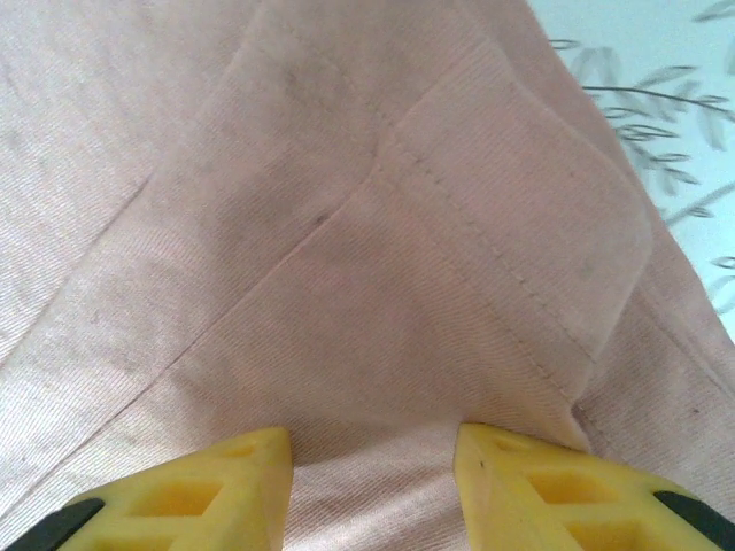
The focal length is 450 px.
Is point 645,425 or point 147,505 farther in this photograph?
point 645,425

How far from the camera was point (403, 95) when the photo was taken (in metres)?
0.082

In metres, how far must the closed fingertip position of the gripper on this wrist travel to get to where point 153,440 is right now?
0.048

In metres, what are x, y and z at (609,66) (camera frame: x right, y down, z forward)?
(0.042, -0.037, 0.078)

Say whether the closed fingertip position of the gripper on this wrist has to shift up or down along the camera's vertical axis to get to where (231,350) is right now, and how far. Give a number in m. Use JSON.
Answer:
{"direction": "up", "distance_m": 0.020}

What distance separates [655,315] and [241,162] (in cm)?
8.4

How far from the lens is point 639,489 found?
0.063m

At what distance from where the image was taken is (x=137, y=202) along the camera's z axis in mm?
89

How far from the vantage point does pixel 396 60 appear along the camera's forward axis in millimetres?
81

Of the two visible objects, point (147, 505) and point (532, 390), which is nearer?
point (147, 505)

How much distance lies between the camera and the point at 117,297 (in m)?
0.091

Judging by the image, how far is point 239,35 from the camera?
83 mm

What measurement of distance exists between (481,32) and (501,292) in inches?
1.84

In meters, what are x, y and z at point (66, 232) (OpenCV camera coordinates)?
(-0.063, -0.009, 0.092)

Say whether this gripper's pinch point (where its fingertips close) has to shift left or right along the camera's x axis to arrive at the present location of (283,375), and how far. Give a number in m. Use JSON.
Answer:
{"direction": "left", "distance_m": 0.019}

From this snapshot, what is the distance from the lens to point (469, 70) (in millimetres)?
80

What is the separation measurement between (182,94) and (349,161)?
0.035 m

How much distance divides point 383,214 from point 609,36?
50mm

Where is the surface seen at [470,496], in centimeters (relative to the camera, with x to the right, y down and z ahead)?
(1.9, 4.3, 8.6)

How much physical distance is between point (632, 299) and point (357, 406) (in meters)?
0.057

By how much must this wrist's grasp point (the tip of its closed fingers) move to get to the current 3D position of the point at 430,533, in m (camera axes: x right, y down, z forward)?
(0.011, 0.019, 0.001)

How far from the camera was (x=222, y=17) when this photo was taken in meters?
0.083

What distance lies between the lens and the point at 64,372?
94mm

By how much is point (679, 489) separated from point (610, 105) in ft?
0.207
